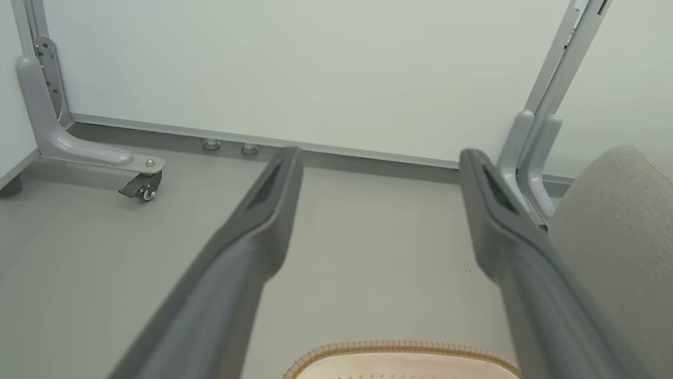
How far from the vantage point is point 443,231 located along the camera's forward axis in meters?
0.829

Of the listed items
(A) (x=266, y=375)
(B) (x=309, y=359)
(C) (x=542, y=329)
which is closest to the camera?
(C) (x=542, y=329)

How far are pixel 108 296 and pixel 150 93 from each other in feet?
1.267

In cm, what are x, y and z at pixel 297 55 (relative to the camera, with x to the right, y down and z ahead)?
(-7.6, -25.7, 74.2)

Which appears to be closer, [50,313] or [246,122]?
[50,313]

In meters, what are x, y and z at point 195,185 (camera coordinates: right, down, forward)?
(-0.285, -0.010, 0.833)

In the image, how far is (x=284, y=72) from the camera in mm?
764

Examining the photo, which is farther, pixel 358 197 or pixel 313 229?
pixel 358 197

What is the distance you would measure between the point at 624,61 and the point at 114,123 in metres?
1.062

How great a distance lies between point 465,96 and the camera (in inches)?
31.30

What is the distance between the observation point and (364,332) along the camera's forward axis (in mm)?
637

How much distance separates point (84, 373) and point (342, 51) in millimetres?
626

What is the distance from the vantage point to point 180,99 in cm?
80.2

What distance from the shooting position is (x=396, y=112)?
820mm

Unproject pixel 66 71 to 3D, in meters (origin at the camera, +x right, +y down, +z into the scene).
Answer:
(-0.516, -0.226, 0.762)

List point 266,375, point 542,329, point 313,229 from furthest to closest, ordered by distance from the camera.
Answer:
point 313,229 → point 266,375 → point 542,329

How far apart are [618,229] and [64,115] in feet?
3.279

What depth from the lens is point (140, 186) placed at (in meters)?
0.745

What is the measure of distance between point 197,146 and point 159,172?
18.1cm

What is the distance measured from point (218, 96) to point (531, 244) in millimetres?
798

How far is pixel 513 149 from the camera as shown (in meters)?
0.864

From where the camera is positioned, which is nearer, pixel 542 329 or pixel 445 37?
pixel 542 329

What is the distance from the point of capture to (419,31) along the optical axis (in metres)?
0.711
